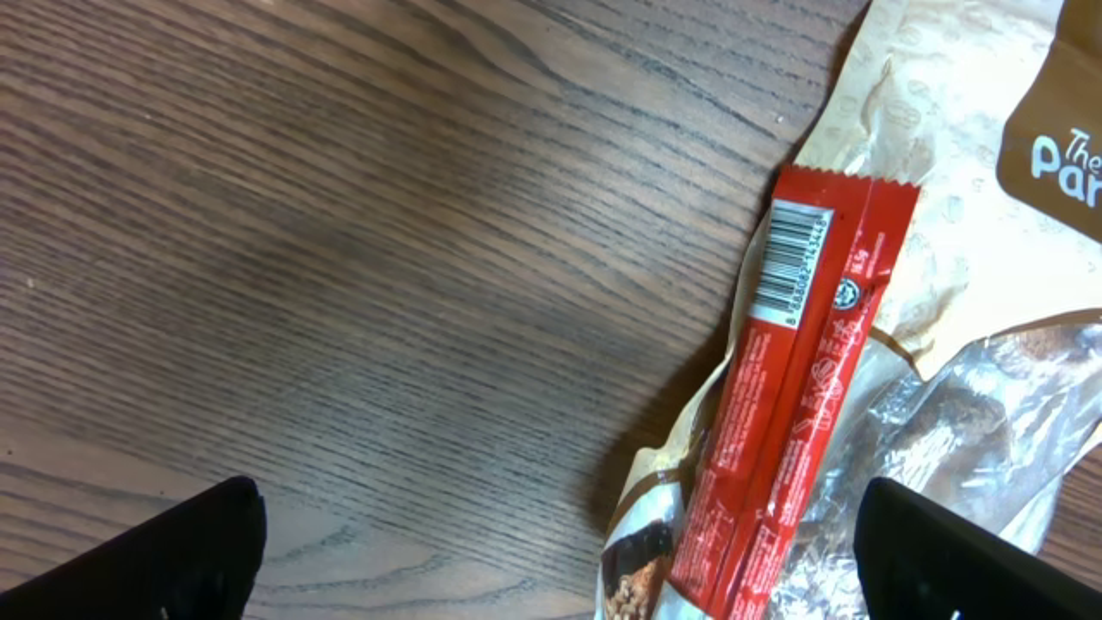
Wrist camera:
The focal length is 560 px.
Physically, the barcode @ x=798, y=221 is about 0.033 metres in length.
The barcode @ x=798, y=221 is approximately 0.014 metres in width.
